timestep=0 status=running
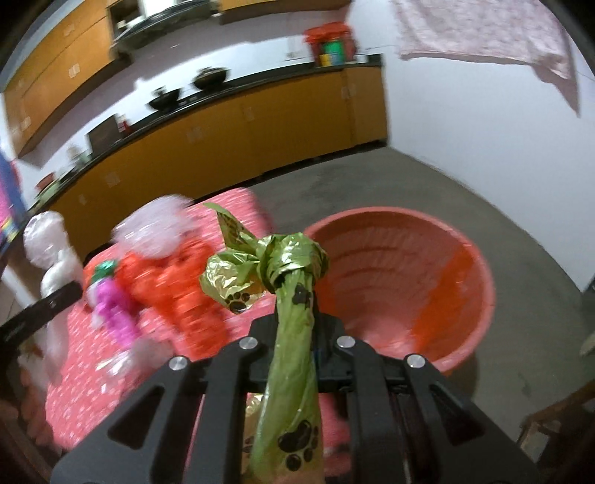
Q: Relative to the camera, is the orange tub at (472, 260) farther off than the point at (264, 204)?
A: no
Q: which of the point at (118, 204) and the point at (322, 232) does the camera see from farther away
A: the point at (118, 204)
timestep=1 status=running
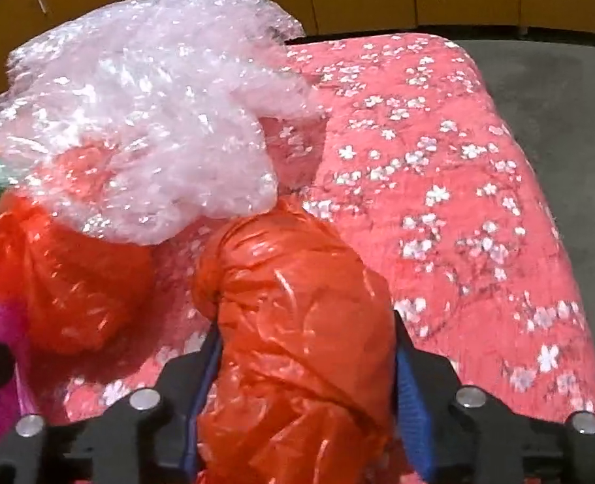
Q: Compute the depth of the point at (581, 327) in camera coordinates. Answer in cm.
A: 12.1 cm
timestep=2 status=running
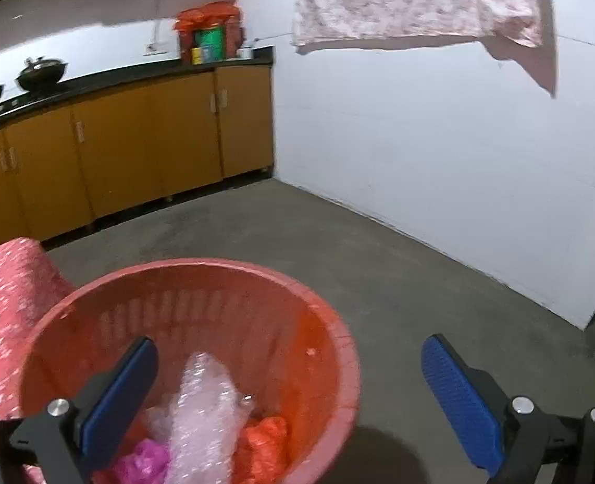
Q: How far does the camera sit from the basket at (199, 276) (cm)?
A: 32.2 cm
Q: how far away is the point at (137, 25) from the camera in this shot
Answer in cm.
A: 154.9 cm
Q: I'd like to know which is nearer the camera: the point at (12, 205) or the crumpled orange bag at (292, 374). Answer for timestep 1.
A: the crumpled orange bag at (292, 374)
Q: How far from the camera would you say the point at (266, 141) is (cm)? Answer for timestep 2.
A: 191.3 cm
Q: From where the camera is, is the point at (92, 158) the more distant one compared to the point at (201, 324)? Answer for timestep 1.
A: no
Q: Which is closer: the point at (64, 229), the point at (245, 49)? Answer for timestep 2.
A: the point at (64, 229)
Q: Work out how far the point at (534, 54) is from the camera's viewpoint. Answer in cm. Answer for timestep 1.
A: 117.8 cm
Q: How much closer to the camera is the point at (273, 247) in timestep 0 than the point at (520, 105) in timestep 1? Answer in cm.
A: 87.6 cm
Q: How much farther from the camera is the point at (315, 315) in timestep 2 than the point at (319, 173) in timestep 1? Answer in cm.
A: 5.8 cm
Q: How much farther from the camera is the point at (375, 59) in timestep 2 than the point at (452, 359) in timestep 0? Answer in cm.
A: 101.0 cm
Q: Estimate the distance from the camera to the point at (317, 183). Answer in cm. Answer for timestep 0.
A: 152.2 cm
